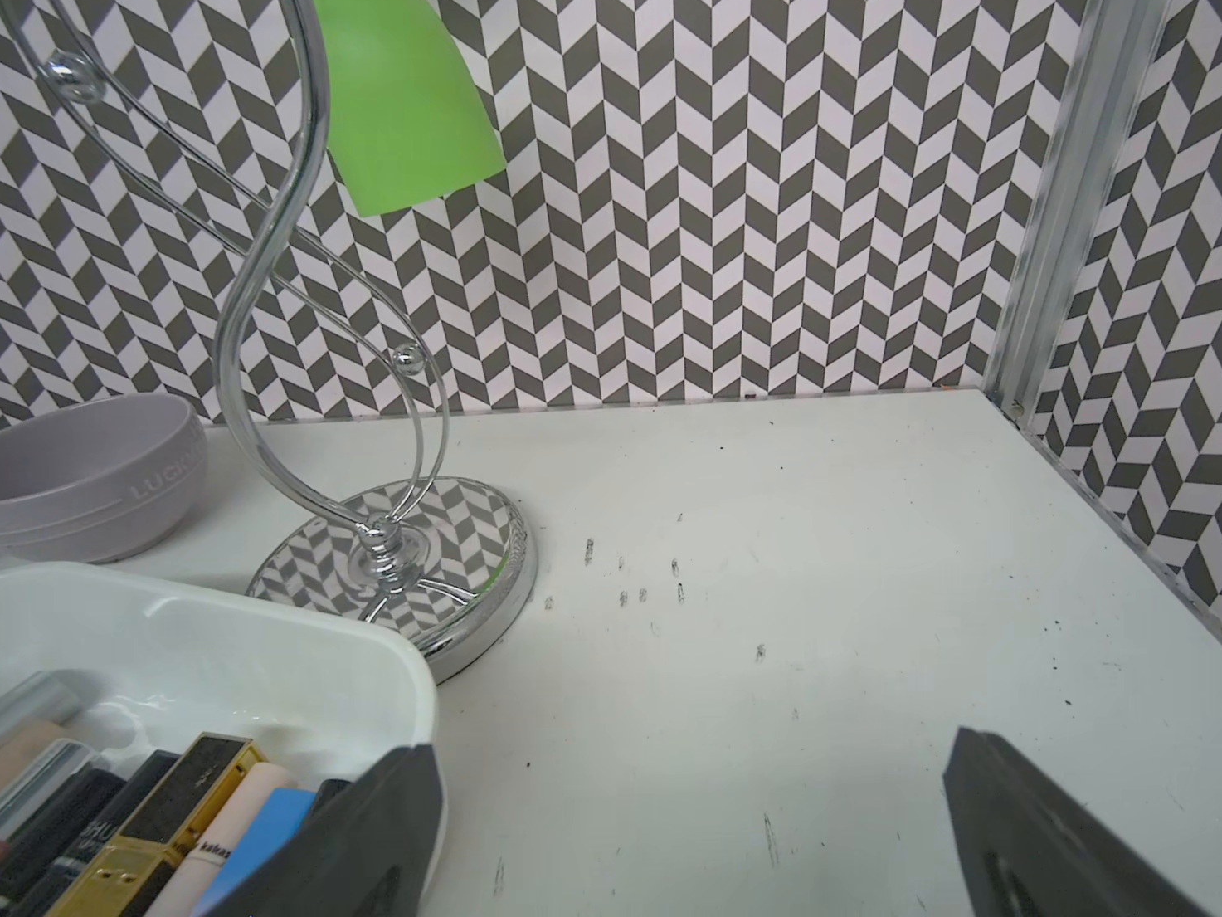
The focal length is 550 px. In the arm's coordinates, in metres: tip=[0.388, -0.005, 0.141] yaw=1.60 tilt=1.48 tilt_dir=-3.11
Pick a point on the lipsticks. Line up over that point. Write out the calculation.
Lipsticks: at (164, 826)
Where the gripper would land: below the picture
Gap right in the picture: about -0.182 m
Gap up in the picture: about 0.043 m
Picture right, in the arm's axes = (cos(yaw), sin(yaw)) = (cos(1.60), sin(1.60)) = (-0.029, 1.000)
Picture up, in the arm's axes = (-sin(yaw), cos(yaw)) = (-1.000, -0.029)
Move = gap right * picture right + gap up * picture up = -0.182 * (-0.029, 1.000) + 0.043 * (-1.000, -0.029) = (-0.038, -0.183) m
New position = tip + move = (0.388, -0.005) + (-0.038, -0.183) = (0.350, -0.188) m
Length of the move = sqrt((-0.038)^2 + (-0.183)^2) = 0.187 m
Lined up before moving (within 0.02 m)? 0.187 >= 0.02, so no
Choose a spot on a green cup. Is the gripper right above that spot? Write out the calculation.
Green cup: at (396, 77)
Where the gripper would land: below the picture
Gap right in the picture: about -0.129 m
Gap up in the picture: about 0.259 m
Picture right, in the arm's axes = (cos(yaw), sin(yaw)) = (cos(1.60), sin(1.60)) = (-0.029, 1.000)
Picture up, in the arm's axes = (-sin(yaw), cos(yaw)) = (-1.000, -0.029)
Move = gap right * picture right + gap up * picture up = -0.129 * (-0.029, 1.000) + 0.259 * (-1.000, -0.029) = (-0.255, -0.137) m
New position = tip + move = (0.388, -0.005) + (-0.255, -0.137) = (0.133, -0.142) m
Length of the move = sqrt((-0.255)^2 + (-0.137)^2) = 0.289 m
Lined up (within 0.02 m)? 0.289 >= 0.02, so no
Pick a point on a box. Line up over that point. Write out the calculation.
Box: at (164, 586)
Where the gripper would land: below the picture
Gap right in the picture: about -0.211 m
Gap up in the picture: about 0.109 m
Picture right, in the arm's axes = (cos(yaw), sin(yaw)) = (cos(1.60), sin(1.60)) = (-0.029, 1.000)
Picture up, in the arm's axes = (-sin(yaw), cos(yaw)) = (-1.000, -0.029)
Move = gap right * picture right + gap up * picture up = -0.211 * (-0.029, 1.000) + 0.109 * (-1.000, -0.029) = (-0.103, -0.214) m
New position = tip + move = (0.388, -0.005) + (-0.103, -0.214) = (0.285, -0.219) m
Length of the move = sqrt((-0.103)^2 + (-0.214)^2) = 0.237 m
Lined up before moving (within 0.02 m)? 0.237 >= 0.02, so no
